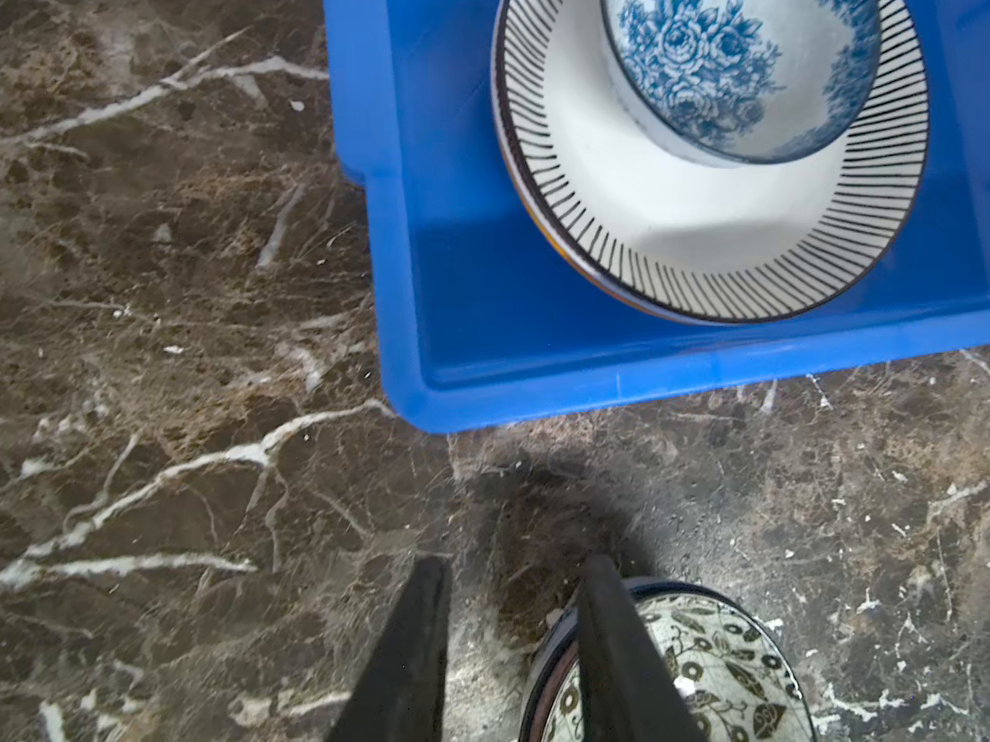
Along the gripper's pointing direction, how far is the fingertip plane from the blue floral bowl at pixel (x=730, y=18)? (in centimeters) 20.8
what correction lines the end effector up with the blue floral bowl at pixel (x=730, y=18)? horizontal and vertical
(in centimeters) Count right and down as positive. [10.6, -8.8]
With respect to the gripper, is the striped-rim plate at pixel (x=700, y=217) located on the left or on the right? right
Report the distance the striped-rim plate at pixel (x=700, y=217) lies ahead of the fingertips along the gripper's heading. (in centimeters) 17.3
